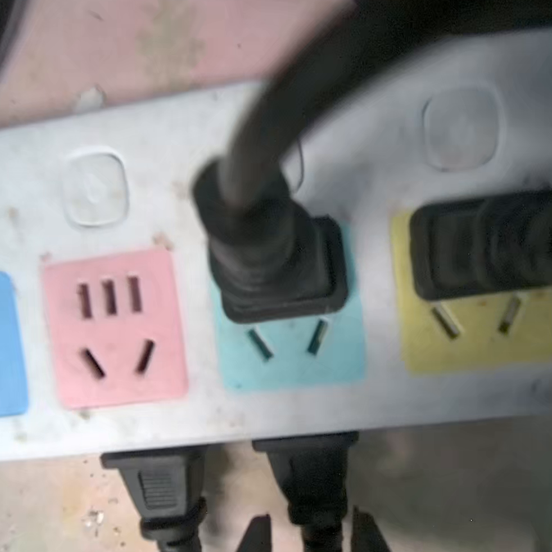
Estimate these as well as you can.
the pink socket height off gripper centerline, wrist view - Up by 4 cm.
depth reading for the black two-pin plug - 10 cm.
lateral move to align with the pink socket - Left by 5 cm.
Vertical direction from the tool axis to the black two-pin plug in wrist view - Up.
